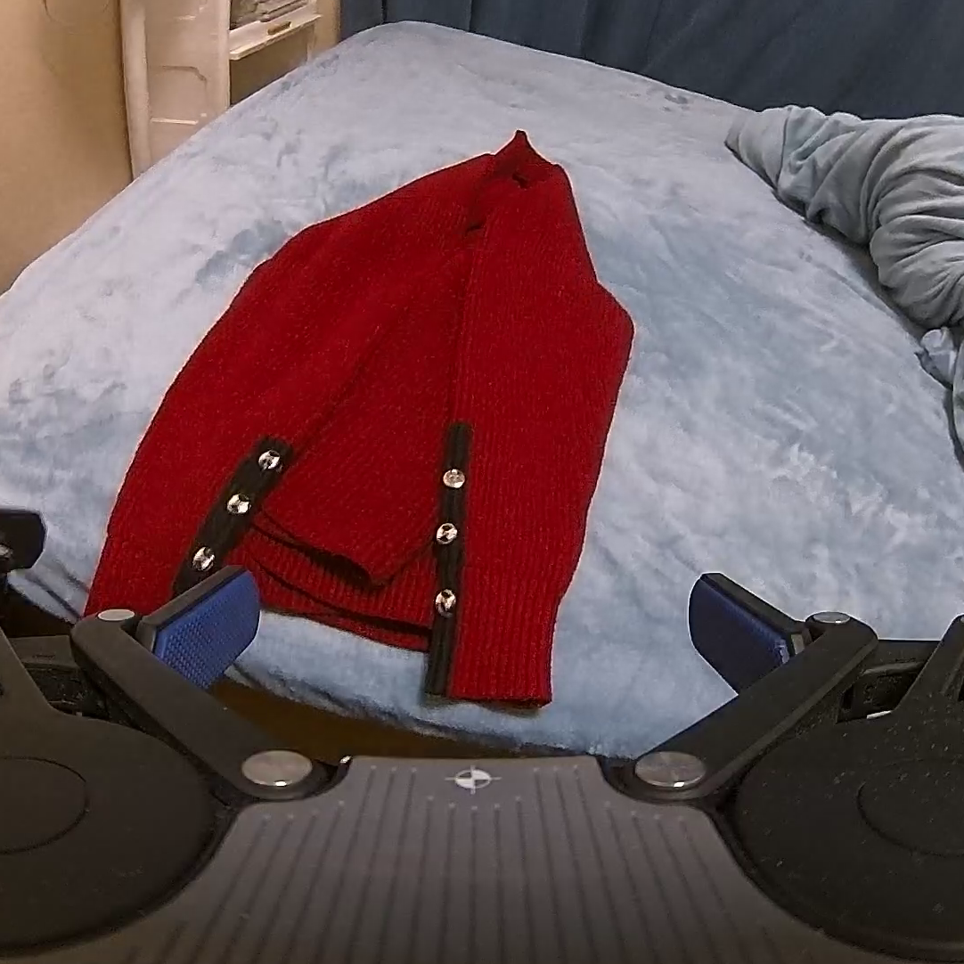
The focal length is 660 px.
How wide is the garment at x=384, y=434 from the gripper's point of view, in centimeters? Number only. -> 29.2
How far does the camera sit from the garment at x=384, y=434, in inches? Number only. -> 15.7
